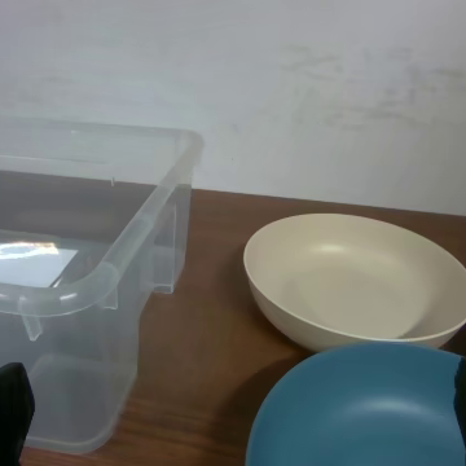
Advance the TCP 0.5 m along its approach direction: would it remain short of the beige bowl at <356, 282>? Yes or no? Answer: No
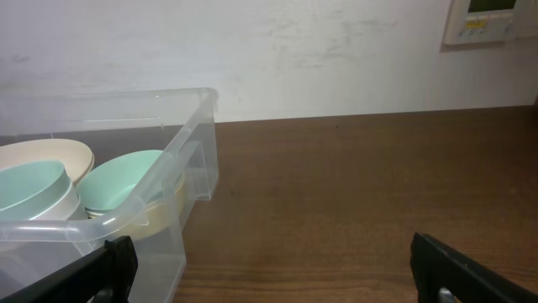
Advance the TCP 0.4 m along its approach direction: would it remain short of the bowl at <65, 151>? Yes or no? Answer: No
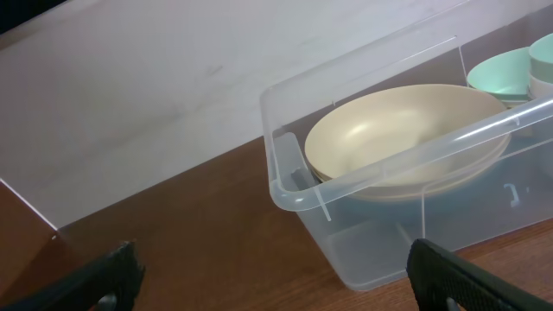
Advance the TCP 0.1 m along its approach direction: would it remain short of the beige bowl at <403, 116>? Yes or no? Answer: Yes
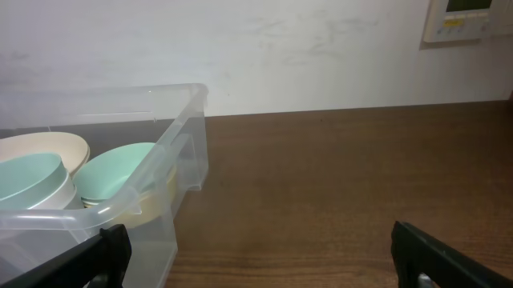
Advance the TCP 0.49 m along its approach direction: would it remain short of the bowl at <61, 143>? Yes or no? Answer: No
